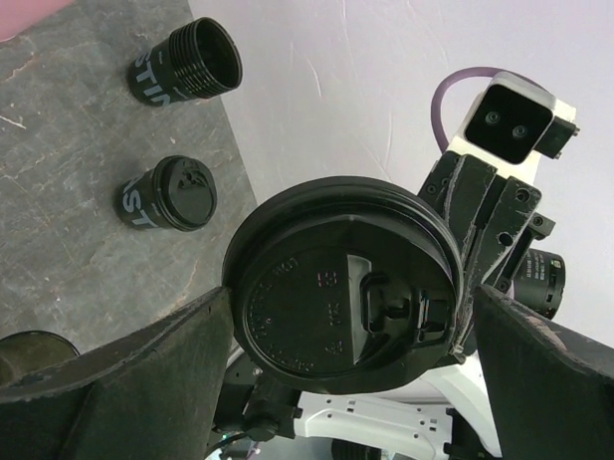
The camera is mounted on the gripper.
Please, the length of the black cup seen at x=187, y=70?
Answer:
around 15 cm
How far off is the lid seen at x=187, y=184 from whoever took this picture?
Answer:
around 50 cm
